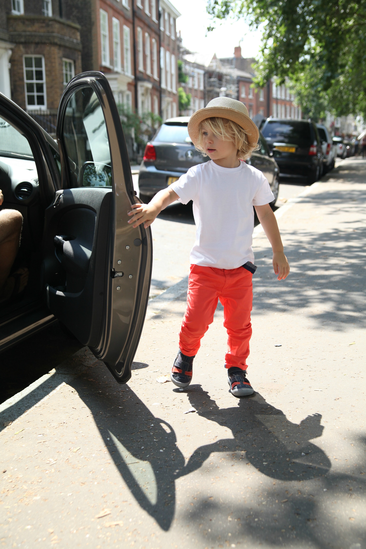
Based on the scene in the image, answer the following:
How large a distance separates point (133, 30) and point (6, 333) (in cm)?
3419

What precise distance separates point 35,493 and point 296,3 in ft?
53.7

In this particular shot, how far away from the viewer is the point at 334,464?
7.41 feet

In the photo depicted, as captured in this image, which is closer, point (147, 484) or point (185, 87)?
point (147, 484)

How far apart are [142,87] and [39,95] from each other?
12549mm

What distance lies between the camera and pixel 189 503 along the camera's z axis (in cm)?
200

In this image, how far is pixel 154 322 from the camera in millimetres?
4070

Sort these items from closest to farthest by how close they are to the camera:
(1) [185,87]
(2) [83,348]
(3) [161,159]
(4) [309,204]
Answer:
(2) [83,348] → (3) [161,159] → (4) [309,204] → (1) [185,87]

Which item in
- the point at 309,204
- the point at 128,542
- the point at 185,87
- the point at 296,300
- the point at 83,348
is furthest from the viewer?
the point at 185,87

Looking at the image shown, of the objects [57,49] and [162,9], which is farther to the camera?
[162,9]

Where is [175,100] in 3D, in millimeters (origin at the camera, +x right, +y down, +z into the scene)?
(-629, -14886, 43969)

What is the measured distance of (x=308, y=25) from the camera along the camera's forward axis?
1592 centimetres

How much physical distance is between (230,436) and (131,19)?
34.9m

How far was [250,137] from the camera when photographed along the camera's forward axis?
2748 mm

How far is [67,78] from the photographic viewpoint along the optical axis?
25.2m

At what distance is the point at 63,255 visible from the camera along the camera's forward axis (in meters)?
3.03

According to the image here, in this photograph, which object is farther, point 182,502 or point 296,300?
point 296,300

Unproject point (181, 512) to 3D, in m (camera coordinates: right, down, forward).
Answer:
(0.00, 0.91, 1.95)

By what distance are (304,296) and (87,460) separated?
293cm

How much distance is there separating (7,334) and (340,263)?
4.10m

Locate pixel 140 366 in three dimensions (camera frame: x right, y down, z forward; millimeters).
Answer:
(-274, 586, 3285)

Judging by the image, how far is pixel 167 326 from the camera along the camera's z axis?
398cm

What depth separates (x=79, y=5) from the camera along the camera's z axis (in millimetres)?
27141
